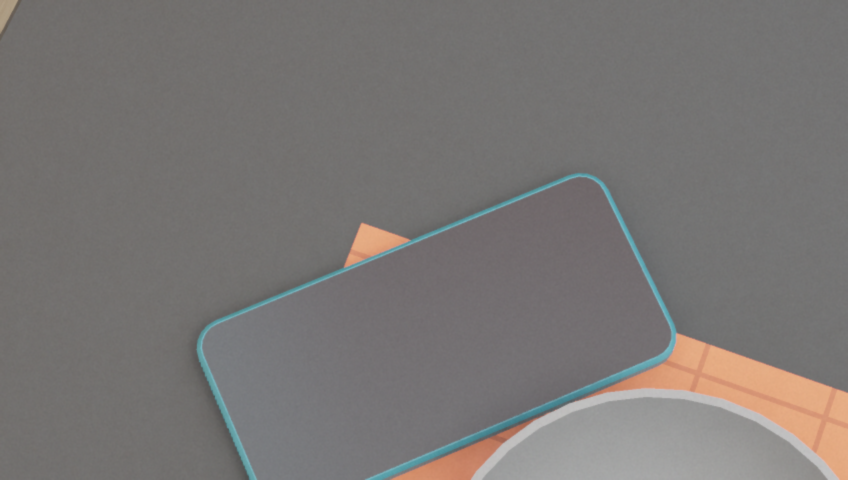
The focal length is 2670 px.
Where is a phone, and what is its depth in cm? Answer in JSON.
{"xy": [439, 340], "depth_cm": 94.7}
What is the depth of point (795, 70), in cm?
99.2
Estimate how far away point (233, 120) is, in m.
0.98
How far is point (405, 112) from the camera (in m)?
0.99
